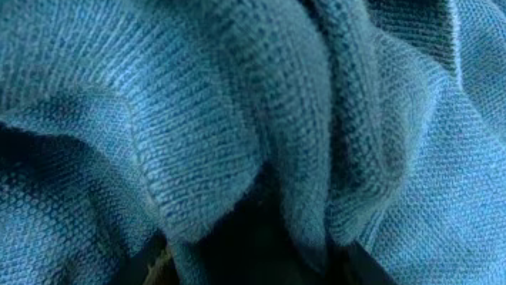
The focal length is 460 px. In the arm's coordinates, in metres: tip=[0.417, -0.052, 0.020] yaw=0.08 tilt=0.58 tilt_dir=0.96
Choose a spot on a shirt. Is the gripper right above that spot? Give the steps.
Shirt: at (257, 164)
Going straight down, the gripper lands at: (252, 256)
Error right in the picture ≈ -0.003 m
Error up in the picture ≈ 0.021 m
Picture right, in the arm's axes = (cos(yaw), sin(yaw)) = (cos(0.08), sin(0.08)) = (0.997, 0.080)
Picture up, in the arm's axes = (-sin(yaw), cos(yaw)) = (-0.080, 0.997)
Move = error right · picture right + error up · picture up = -0.003 · (0.997, 0.080) + 0.021 · (-0.080, 0.997) = (-0.005, 0.021) m
Target = tip + move = (0.417, -0.052) + (-0.005, 0.021) = (0.412, -0.031) m
Distance to move = √((-0.005)² + 0.021²) = 0.022 m
Lined up (within 0.02 m)? 0.022 ≥ 0.02, so no
